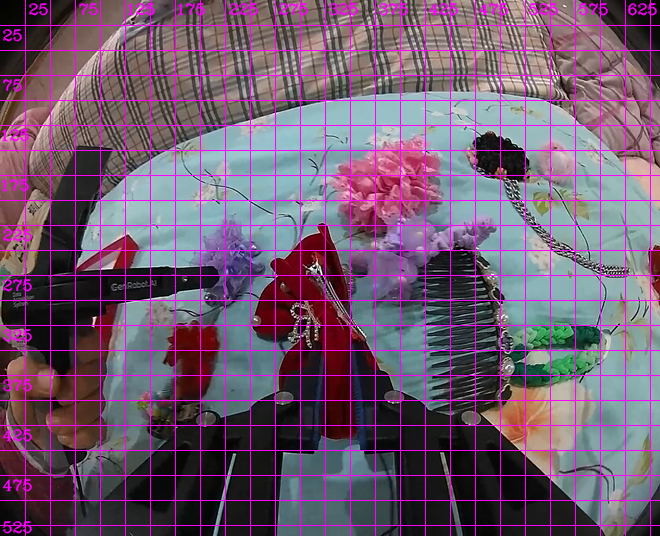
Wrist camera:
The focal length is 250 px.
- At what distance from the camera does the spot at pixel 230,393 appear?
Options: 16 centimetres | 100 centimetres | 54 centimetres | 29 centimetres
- 16 centimetres
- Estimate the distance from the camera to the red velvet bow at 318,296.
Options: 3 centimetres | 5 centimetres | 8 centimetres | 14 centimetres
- 14 centimetres
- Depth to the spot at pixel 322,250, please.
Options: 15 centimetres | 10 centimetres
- 15 centimetres
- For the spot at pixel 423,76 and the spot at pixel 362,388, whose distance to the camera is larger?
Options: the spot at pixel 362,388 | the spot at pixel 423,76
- the spot at pixel 423,76
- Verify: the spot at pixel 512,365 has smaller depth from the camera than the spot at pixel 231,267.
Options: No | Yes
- Yes
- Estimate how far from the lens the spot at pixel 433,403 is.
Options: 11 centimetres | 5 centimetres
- 11 centimetres
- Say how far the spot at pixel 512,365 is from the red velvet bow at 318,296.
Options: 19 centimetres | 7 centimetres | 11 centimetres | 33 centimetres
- 11 centimetres
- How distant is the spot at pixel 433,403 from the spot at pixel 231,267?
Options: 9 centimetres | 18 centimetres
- 18 centimetres
